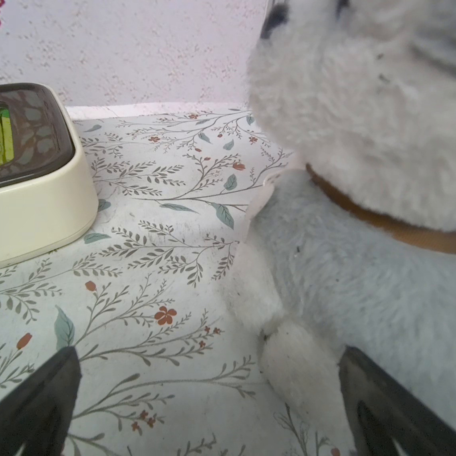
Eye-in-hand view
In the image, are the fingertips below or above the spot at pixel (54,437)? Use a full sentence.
The fingertips appear above the spot at pixel (54,437) in the image.
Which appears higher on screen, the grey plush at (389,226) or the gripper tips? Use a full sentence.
In the 2D image, the grey plush at (389,226) appears higher than the gripper tips.
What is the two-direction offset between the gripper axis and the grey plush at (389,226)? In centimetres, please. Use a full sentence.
The gripper should go 6.4 centimetres to the right and 4.0 centimetres up.
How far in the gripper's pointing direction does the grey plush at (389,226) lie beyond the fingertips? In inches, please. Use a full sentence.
Ignoring sideways offset, the grey plush at (389,226) is ahead of the fingertips along the gripper's axis by 0.9 inches.
